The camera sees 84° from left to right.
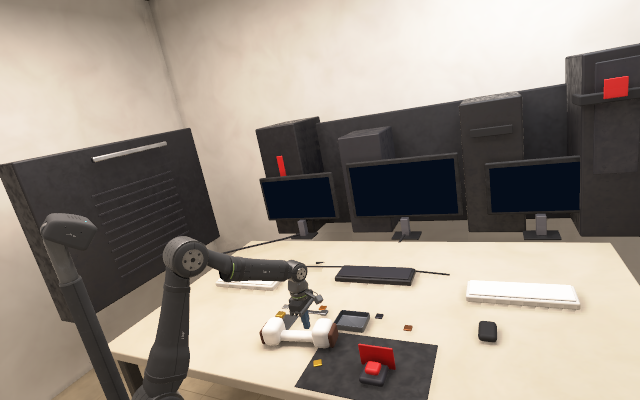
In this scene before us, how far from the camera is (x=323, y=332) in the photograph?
1.43 m

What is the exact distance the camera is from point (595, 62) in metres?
1.70

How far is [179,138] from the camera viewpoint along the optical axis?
2.75 meters

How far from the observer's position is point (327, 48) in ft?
9.82

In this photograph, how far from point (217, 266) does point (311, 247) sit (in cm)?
149.7

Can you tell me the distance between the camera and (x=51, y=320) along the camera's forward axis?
268.8cm

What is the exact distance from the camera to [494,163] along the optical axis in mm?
2047

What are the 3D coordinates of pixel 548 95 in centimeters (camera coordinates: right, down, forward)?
(137.6, -62.9, 215.9)

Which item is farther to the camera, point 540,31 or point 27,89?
point 27,89

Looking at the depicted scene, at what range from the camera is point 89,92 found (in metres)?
3.02

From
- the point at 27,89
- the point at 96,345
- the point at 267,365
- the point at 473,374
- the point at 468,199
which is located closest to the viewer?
the point at 96,345

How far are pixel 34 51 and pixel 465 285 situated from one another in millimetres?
3345

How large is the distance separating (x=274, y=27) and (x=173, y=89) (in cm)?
138.2

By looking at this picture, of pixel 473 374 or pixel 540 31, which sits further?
pixel 540 31

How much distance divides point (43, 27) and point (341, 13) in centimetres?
229.0

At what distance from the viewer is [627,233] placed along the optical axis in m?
1.86

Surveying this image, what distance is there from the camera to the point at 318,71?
10.130 feet

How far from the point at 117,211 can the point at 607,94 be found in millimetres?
2759

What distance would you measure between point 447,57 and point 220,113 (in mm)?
2204

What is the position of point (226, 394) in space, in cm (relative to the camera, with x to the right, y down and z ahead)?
(-62.3, 129.7, 238.9)

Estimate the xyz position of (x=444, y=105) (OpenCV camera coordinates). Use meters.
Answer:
(0.839, -0.637, 2.414)

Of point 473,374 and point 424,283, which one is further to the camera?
point 424,283

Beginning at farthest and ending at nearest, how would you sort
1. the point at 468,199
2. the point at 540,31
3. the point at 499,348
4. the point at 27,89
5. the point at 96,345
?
the point at 27,89
the point at 540,31
the point at 468,199
the point at 499,348
the point at 96,345
